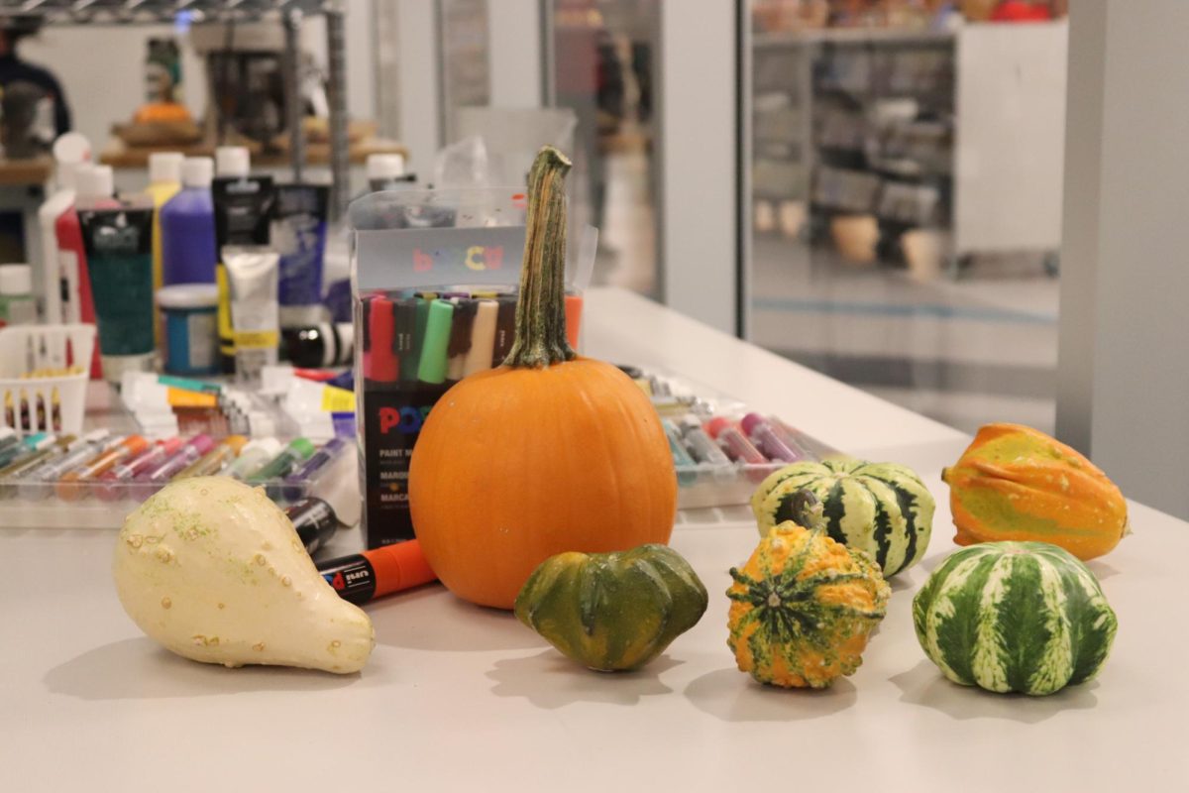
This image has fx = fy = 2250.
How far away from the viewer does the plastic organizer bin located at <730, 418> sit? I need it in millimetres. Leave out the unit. 1520
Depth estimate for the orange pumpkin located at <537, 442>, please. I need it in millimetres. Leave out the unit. 1168
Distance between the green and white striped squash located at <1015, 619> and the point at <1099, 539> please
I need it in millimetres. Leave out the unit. 183
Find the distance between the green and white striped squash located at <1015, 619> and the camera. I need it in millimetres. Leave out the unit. 1057
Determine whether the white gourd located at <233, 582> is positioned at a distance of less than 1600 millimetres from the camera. Yes
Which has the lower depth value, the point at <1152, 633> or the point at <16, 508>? point at <1152, 633>
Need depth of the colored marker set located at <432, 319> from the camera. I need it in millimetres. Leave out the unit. 1260
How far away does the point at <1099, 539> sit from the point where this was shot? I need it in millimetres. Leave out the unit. 1221
